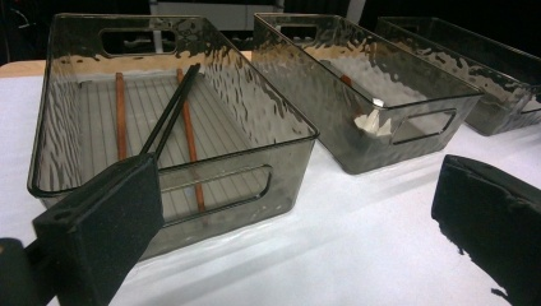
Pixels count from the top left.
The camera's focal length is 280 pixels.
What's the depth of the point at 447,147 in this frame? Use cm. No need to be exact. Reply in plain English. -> Roughly 34 centimetres from the viewpoint.
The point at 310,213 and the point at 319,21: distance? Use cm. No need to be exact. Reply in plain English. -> Looks like 33 centimetres.
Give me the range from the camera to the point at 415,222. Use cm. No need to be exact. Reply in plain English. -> Around 24 centimetres.
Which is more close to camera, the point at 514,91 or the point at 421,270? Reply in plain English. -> Looks like the point at 421,270.
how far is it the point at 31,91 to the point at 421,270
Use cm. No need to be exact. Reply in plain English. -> Approximately 42 centimetres.
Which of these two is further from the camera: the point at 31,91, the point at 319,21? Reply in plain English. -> That's the point at 319,21.
